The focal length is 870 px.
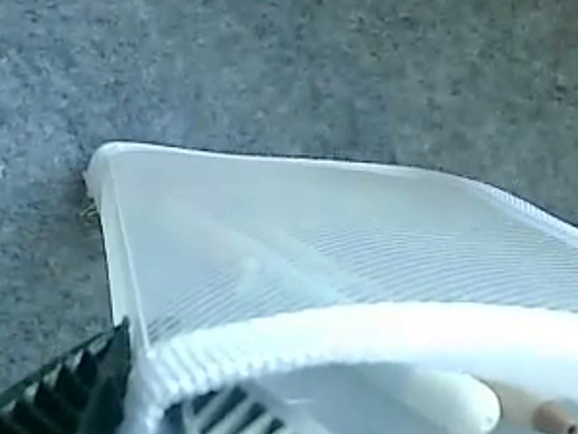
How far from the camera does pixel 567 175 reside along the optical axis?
38.8cm

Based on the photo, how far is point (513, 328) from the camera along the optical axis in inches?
4.73

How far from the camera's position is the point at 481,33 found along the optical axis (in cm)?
39.8

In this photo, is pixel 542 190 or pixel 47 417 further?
pixel 542 190

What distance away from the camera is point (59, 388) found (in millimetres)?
115

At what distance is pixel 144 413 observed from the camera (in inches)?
4.43

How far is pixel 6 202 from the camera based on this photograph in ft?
0.994

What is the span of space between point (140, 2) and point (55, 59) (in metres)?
0.044

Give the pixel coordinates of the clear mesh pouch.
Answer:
(417, 266)

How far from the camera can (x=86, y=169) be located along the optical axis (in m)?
0.317

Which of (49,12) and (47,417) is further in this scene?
(49,12)

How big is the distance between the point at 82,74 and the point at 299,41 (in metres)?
0.092

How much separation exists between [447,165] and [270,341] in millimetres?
267

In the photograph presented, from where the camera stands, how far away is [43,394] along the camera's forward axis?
112 millimetres

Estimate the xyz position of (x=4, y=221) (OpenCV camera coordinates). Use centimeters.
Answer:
(-10.0, 0.2, 30.0)

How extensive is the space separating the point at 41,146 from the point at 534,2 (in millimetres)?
233

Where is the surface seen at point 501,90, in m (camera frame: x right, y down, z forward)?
(0.089, -0.054, 0.392)
